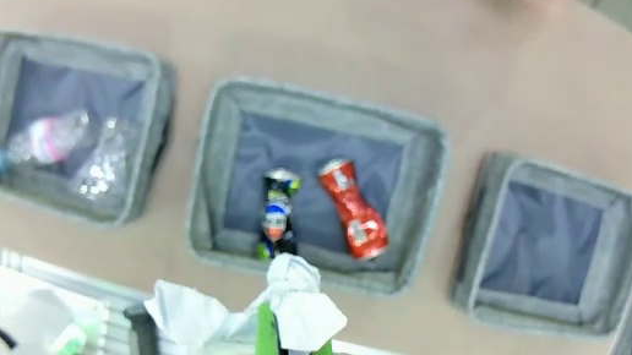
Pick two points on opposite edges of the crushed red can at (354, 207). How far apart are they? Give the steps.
True size ≈ 13.1 cm
Edge pixels: (334, 159), (375, 256)
Size in pixels = √((375 - 334)² + (256 - 159)²) = 105 px
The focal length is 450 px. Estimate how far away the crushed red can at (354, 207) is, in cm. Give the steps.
Depth = focal length · true size / size in pixels = 450 · 13.1 / 105 = 56.1 cm
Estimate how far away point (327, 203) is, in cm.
58.7
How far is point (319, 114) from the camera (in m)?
0.560
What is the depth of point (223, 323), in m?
0.149
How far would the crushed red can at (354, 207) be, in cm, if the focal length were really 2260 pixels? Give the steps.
Depth = focal length · true size / size in pixels = 2260 · 13.1 / 105 = 282.0 cm
